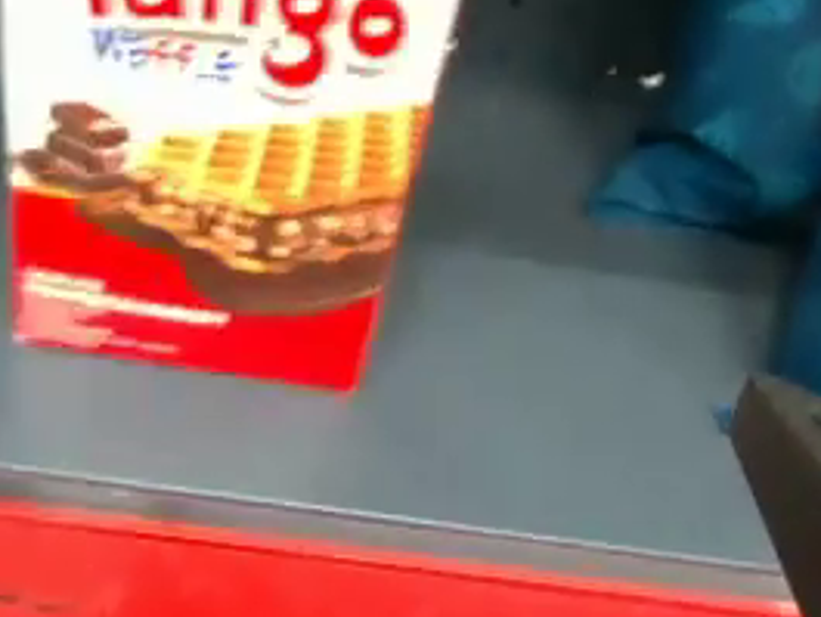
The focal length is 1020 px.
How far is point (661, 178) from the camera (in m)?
0.384
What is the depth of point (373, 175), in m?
0.238
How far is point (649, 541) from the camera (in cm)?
25.9
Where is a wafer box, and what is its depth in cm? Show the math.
Position in the image: (221, 128)
Endpoints: (4, 133), (425, 133)
Span in pixels = 425 - 4 = 421 px
True span ≈ 9.8 cm
Distance = focal length * true span / span in pixels = 1020 * 9.8 / 421 = 23.7 cm
